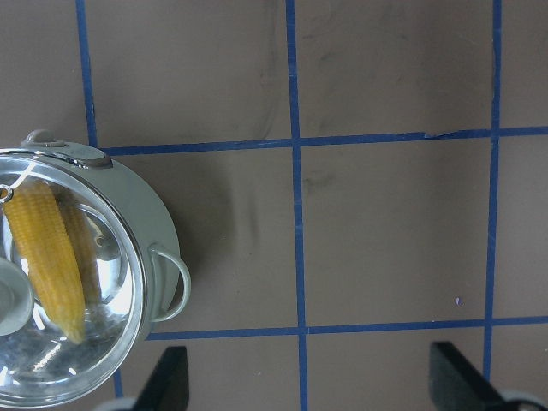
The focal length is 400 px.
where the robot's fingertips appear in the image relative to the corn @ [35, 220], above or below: below
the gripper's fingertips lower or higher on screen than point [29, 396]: higher
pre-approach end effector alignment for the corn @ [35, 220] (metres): left 0.252; up 0.022
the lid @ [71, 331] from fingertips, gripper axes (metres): left 0.217; down 0.089; forward 0.227
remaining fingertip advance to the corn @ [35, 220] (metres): 0.237
